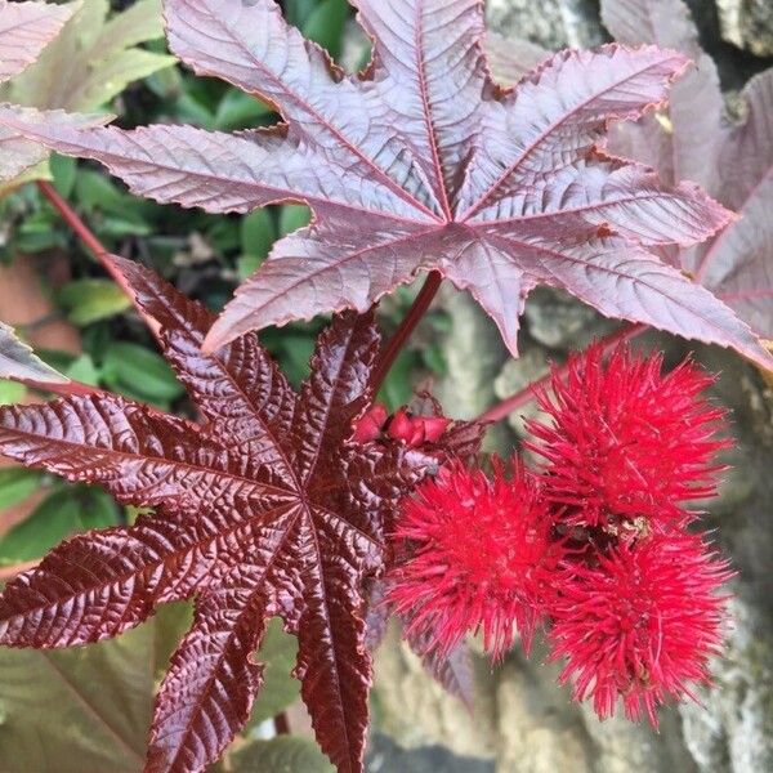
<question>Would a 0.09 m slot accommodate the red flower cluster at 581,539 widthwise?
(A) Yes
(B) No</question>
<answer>(A)</answer>
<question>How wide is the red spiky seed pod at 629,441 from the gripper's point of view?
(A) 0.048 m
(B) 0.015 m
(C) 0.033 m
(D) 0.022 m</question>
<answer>(C)</answer>
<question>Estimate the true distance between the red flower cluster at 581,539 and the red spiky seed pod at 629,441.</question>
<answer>0.020 m</answer>
